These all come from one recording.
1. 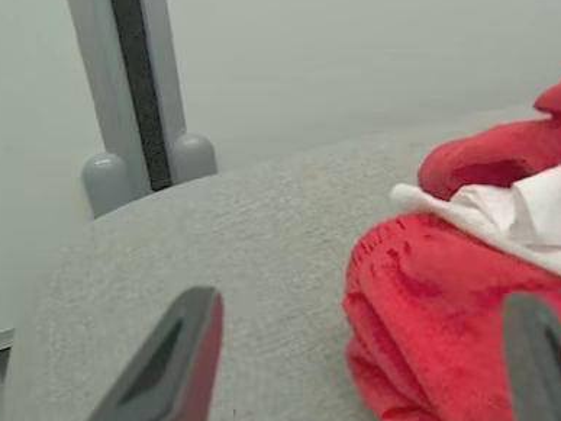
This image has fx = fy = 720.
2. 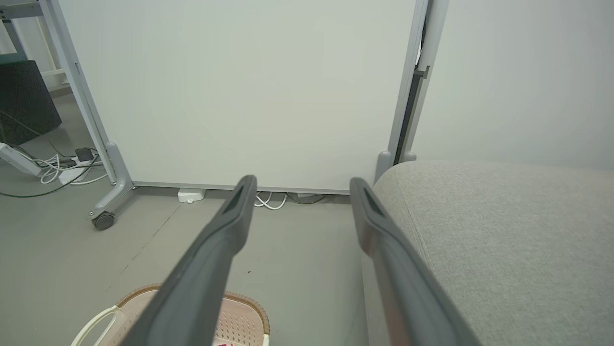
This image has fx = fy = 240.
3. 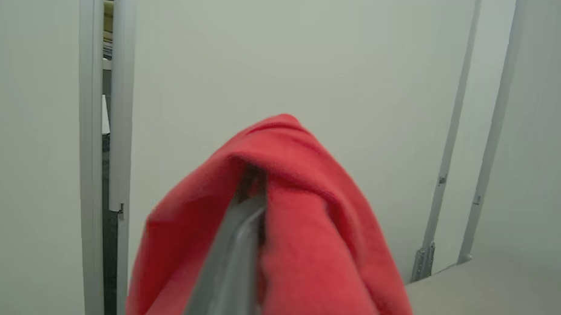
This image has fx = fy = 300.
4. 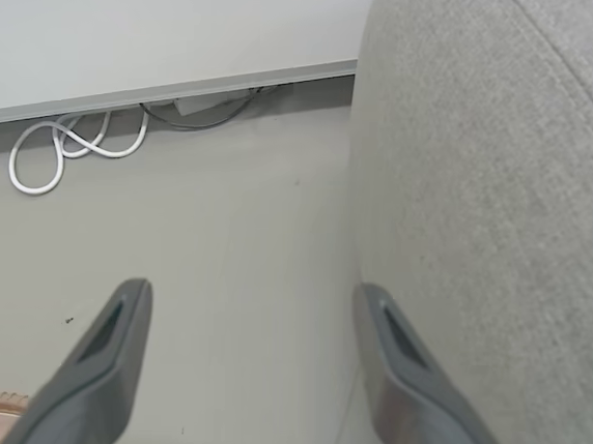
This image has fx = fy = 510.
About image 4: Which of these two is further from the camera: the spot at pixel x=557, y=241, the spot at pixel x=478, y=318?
spot at pixel x=478, y=318

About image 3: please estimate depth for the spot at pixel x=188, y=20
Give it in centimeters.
48.7

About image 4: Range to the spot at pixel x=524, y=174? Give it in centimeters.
15.9

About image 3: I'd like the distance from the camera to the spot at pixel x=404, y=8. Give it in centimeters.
74.6

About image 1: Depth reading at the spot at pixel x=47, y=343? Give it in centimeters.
32.2

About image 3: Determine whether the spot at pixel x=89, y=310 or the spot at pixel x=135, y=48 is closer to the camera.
spot at pixel x=135, y=48

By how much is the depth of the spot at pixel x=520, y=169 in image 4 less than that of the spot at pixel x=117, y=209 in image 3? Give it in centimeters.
35.3

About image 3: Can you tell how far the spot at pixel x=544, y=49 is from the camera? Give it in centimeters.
77.4

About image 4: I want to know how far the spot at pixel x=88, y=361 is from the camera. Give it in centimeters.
8.0

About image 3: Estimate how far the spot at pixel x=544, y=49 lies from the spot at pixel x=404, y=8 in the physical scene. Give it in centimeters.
40.6

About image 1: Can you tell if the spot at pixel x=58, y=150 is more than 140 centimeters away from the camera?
no

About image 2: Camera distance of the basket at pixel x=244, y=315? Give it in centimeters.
42.4

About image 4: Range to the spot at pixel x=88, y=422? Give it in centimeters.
7.2

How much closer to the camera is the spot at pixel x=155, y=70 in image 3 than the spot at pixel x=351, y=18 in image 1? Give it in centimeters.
17.6

